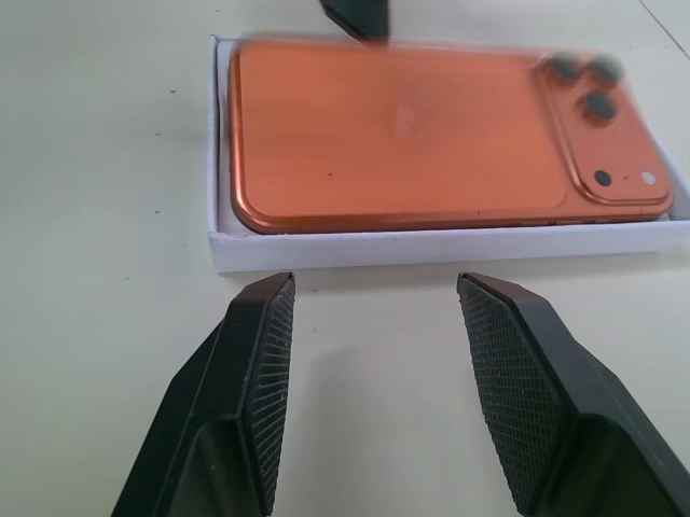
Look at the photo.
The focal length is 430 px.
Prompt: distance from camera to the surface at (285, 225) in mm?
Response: About 130 mm

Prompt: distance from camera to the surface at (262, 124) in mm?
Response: About 145 mm

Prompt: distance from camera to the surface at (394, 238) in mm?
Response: About 136 mm

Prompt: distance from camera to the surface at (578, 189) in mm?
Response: About 160 mm

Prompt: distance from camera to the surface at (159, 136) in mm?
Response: About 165 mm

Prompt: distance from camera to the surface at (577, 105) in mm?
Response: About 183 mm

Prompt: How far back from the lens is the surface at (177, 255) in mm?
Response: About 142 mm

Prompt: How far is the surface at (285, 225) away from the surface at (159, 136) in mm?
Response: About 74 mm

